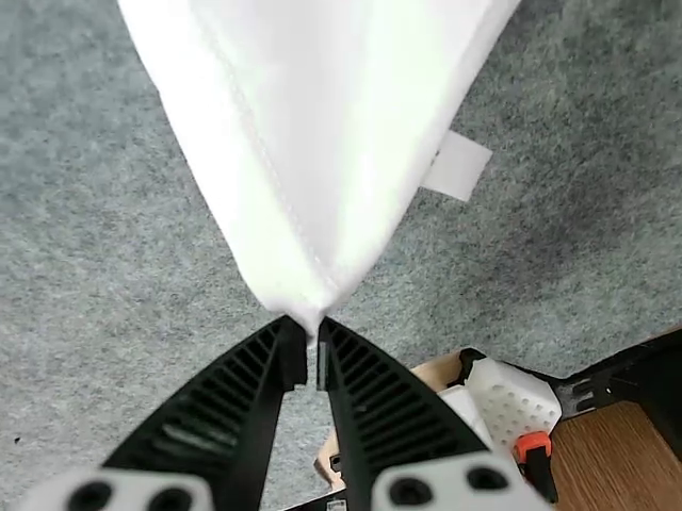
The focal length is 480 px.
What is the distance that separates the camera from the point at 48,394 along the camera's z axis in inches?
8.93

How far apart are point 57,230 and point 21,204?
0.046ft

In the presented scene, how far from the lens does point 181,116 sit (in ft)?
0.468

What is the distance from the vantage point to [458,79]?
0.464 ft

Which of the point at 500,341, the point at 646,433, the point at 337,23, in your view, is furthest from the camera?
the point at 646,433

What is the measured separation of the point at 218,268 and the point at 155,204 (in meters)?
0.036

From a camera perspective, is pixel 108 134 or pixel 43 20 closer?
pixel 43 20

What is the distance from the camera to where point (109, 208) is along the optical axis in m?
0.173

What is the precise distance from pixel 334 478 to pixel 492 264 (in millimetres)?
175

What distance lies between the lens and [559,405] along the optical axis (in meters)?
0.270

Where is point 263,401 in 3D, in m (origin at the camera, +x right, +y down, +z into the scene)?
(-0.014, 0.031, 0.100)

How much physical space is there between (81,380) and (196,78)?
6.26 inches

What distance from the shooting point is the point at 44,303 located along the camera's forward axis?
195 mm

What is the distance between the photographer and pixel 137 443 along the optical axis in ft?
0.269

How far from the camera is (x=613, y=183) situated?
0.624 ft

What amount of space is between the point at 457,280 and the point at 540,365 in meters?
0.075

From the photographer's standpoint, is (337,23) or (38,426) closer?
(337,23)

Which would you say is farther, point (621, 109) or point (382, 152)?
point (621, 109)

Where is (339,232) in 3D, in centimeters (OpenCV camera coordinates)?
(0.3, -0.6, 14.9)

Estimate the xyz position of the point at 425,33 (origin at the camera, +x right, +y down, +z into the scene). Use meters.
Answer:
(0.027, -0.061, 0.135)

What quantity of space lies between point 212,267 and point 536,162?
5.14 inches

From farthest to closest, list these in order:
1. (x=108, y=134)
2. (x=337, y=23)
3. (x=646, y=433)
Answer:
(x=646, y=433)
(x=108, y=134)
(x=337, y=23)

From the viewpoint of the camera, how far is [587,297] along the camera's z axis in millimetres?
226
